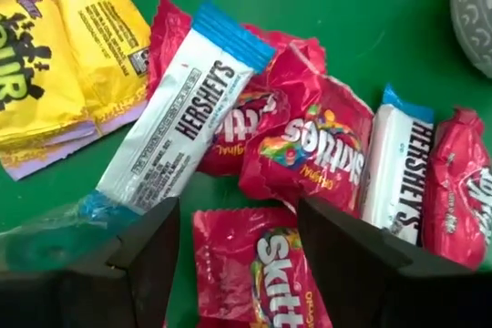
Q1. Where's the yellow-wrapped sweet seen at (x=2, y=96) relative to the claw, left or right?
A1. left

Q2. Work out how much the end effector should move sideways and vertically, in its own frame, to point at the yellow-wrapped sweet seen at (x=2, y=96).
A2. left: 8.5 cm, then up: 4.1 cm

